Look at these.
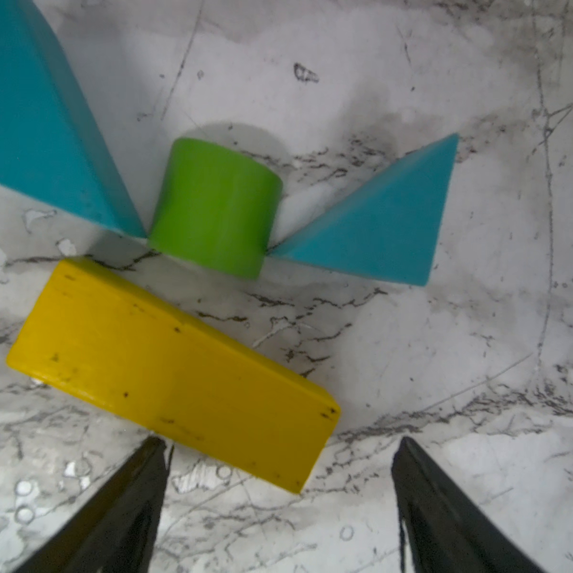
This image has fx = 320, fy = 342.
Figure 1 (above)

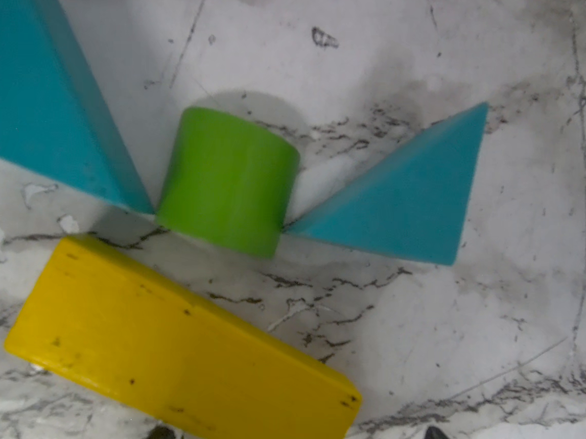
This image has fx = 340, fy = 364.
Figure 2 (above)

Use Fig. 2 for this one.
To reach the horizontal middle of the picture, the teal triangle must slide right.
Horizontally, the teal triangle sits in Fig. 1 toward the left.
